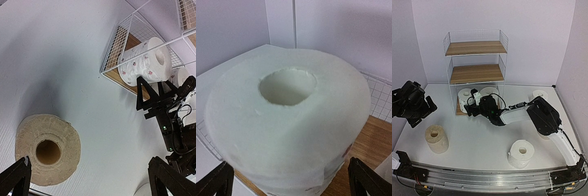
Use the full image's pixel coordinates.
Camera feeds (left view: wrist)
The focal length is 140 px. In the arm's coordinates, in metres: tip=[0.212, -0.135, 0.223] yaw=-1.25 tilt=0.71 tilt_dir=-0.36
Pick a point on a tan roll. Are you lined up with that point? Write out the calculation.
Tan roll: at (47, 149)
Going straight down, the gripper lands at: (52, 137)
Error right in the picture: about -0.005 m
Error up in the picture: about -0.025 m
Picture right, in the arm's axes = (cos(yaw), sin(yaw)) = (cos(-1.25), sin(-1.25)) = (0.315, -0.949)
Picture up, in the arm's axes = (-sin(yaw), cos(yaw)) = (0.949, 0.315)
Move = error right * picture right + error up * picture up = -0.005 * (0.315, -0.949) + (-0.025) * (0.949, 0.315) = (-0.025, -0.003) m
New position = tip + move = (0.212, -0.135) + (-0.025, -0.003) = (0.187, -0.138) m
Distance to move = sqrt((-0.025)^2 + (-0.003)^2) = 0.025 m
Lined up (within 0.02 m)? 0.025 >= 0.02, so no
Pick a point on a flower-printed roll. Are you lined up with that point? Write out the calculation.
Flower-printed roll: at (143, 61)
Going straight down, the gripper lands at: (52, 137)
Error right in the picture: about 0.195 m
Error up in the picture: about 0.149 m
Picture right, in the arm's axes = (cos(yaw), sin(yaw)) = (cos(-1.25), sin(-1.25)) = (0.315, -0.949)
Picture up, in the arm's axes = (-sin(yaw), cos(yaw)) = (0.949, 0.315)
Move = error right * picture right + error up * picture up = 0.195 * (0.315, -0.949) + 0.149 * (0.949, 0.315) = (0.203, -0.138) m
New position = tip + move = (0.212, -0.135) + (0.203, -0.138) = (0.415, -0.273) m
Distance to move = sqrt(0.203^2 + (-0.138)^2) = 0.245 m
Lined up (within 0.02 m)? 0.245 >= 0.02, so no
